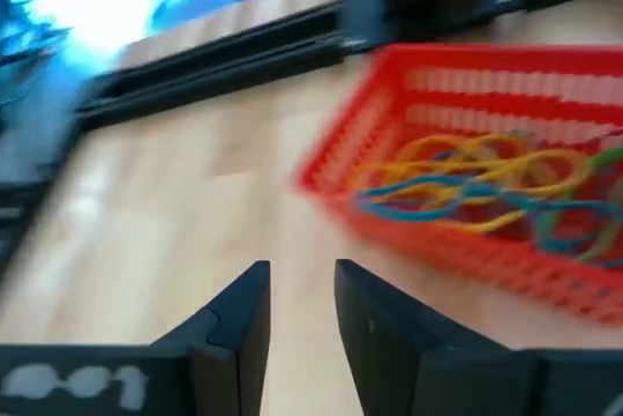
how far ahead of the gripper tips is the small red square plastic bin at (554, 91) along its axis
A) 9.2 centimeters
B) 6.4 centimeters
A) 9.2 centimeters
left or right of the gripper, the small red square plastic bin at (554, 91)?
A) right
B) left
A) right
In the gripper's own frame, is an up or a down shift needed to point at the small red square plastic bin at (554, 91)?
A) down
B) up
B) up
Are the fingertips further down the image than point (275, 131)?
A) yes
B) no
A) yes
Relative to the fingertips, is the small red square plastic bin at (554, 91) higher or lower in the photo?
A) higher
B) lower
A) higher
